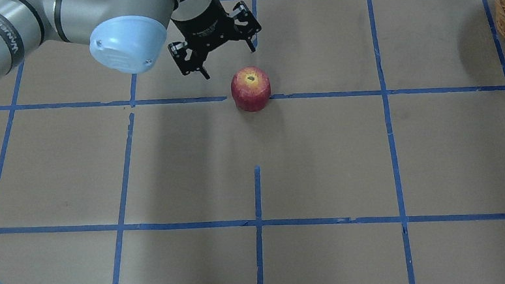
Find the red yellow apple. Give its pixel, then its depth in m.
(250, 85), 0.830 m
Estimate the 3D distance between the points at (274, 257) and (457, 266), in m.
0.297
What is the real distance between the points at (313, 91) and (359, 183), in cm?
19.5
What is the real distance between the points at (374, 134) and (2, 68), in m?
0.621
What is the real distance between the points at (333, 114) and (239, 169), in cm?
20.5
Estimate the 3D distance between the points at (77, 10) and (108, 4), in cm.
3.7
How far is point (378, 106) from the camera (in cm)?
86.3
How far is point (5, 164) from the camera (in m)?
0.859
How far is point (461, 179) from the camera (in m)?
0.798
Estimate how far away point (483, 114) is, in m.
0.842
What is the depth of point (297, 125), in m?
0.858
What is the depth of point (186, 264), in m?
0.766
